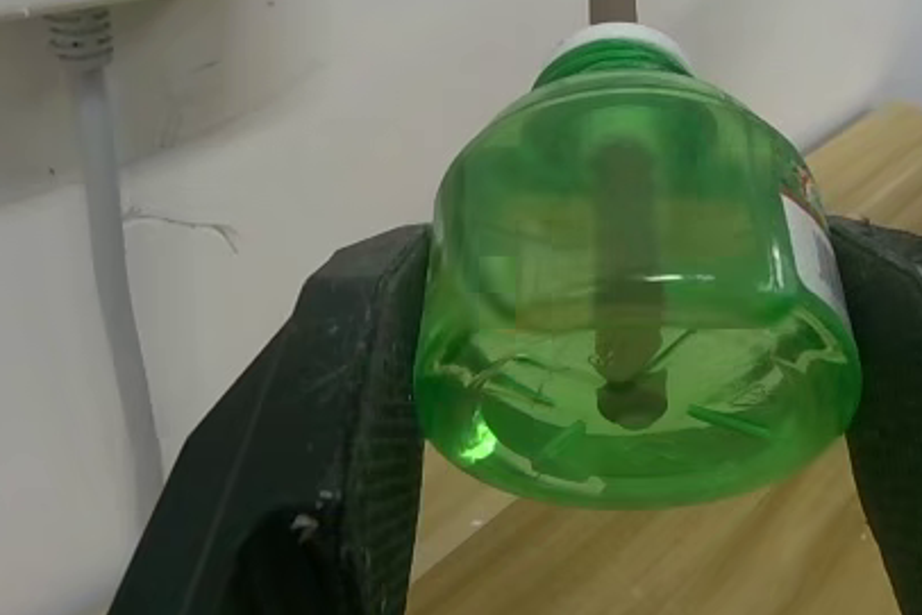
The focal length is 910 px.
Query: narrower than 4 inches, the green bottle? Return a boolean.
Result: true
Query: What's the z-distance of the small white cap near (614, 30) from the camera? Answer in inches. Round it.
Result: About 5 inches from the camera.
